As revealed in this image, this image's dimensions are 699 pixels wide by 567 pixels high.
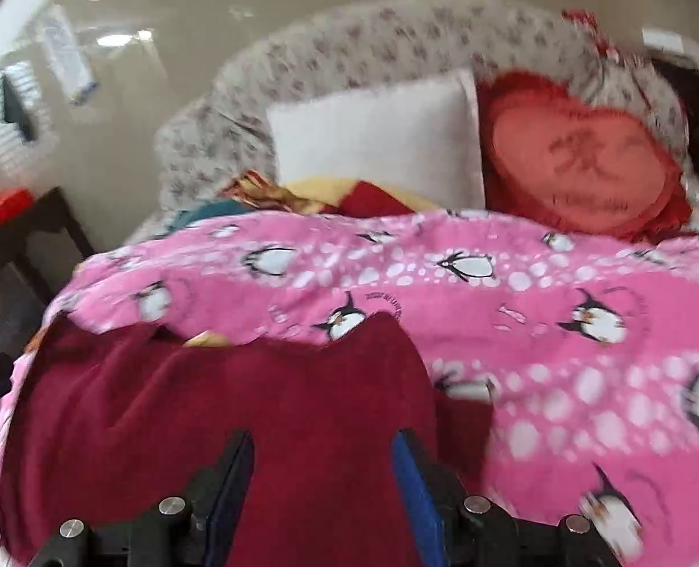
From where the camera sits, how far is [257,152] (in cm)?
71.9

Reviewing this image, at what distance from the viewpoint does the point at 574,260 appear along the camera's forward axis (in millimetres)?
262

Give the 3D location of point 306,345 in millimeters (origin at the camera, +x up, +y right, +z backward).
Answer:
(-42, -29, -235)

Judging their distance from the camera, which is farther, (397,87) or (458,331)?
(397,87)

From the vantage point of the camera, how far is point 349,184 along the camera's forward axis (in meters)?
0.544

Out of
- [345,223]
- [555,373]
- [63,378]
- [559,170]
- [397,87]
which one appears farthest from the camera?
[397,87]

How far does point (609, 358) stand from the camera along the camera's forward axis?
0.176m

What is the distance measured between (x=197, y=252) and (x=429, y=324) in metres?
0.253

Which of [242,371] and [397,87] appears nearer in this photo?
[242,371]

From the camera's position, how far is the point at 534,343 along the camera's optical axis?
0.682 feet

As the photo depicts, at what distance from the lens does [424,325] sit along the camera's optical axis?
0.240 m

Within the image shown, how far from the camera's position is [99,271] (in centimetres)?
48.6

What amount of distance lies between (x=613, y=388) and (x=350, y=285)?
0.717ft

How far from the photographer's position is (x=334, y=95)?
632 millimetres

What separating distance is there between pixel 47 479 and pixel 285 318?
0.227 metres

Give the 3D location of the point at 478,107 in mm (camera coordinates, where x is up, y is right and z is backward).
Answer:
(335, 240, -569)

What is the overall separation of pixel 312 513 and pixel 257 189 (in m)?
0.605
